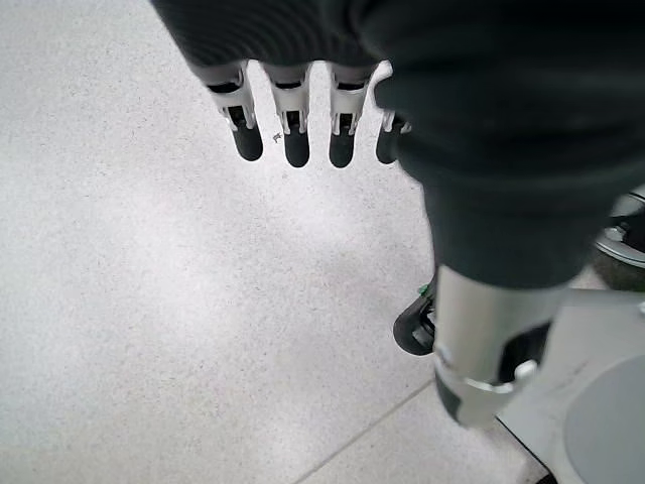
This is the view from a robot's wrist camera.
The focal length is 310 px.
<question>Would you say the spot at pixel (251, 183) lies more than 1 metre from where the camera is?
Options: No | Yes</question>
<answer>No</answer>
<question>Let me know whether the spot at pixel (607, 383) is farther from the camera than 0.1 metres.
Options: Yes | No</question>
<answer>Yes</answer>
<question>Which of the spot at pixel (369, 202) or the spot at pixel (236, 85) is the shorter distance from the camera?
Options: the spot at pixel (369, 202) | the spot at pixel (236, 85)</question>
<answer>the spot at pixel (236, 85)</answer>
<question>From the viewpoint of this shot, is the spot at pixel (305, 233) under 0.9 metres away?
Options: Yes | No</question>
<answer>Yes</answer>
<question>Based on this photo, what's the distance between the spot at pixel (369, 202) and the spot at pixel (47, 173)?
Options: 0.51 metres | 1.04 metres | 2.13 metres</question>
<answer>0.51 metres</answer>
<question>What is the depth value of the spot at pixel (47, 173)?
Options: 0.24 metres | 0.50 metres | 1.04 metres</question>
<answer>0.50 metres</answer>
<question>What depth would a depth sensor at the camera report for the spot at pixel (368, 275)?
Options: 0.44 metres | 0.05 metres | 0.21 metres | 0.10 metres</question>
<answer>0.44 metres</answer>
<question>What is the direct line distance between the spot at pixel (236, 85) and the spot at pixel (305, 233)?
Options: 0.19 metres | 0.11 metres | 0.58 metres | 0.34 metres</question>
<answer>0.34 metres</answer>
